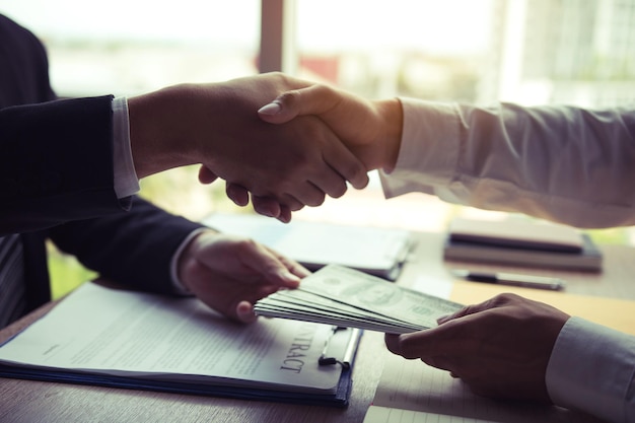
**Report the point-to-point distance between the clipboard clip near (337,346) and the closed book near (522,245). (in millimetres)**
348

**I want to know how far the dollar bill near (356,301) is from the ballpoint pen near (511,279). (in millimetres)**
236

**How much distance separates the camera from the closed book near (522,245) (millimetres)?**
1079

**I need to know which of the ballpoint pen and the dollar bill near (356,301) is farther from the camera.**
ballpoint pen

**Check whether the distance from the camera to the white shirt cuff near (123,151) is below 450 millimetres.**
Nope

